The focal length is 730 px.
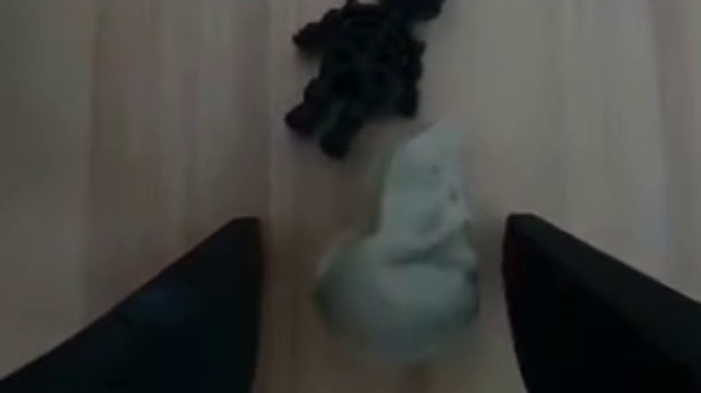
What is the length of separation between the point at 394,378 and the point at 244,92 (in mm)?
49

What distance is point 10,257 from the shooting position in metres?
0.11

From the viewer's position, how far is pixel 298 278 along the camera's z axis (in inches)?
4.43

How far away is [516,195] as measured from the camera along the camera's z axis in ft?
0.38

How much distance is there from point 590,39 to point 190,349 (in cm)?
8.0

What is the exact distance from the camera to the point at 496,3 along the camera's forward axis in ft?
0.38

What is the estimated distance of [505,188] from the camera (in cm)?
11.5

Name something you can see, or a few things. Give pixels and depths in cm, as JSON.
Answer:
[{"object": "cream-white ghost", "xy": [405, 266], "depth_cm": 9.6}]

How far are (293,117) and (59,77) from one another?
3.8 cm

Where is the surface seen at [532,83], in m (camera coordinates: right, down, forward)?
(0.028, -0.018, 0.115)

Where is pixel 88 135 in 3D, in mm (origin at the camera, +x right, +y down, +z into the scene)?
(-41, -10, 111)

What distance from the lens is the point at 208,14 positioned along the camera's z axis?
4.41 inches

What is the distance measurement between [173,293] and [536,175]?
0.06m

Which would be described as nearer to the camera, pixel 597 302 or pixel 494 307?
pixel 597 302

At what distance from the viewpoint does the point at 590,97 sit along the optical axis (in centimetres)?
11.6

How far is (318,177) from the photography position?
113 mm

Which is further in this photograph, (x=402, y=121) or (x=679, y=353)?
(x=402, y=121)
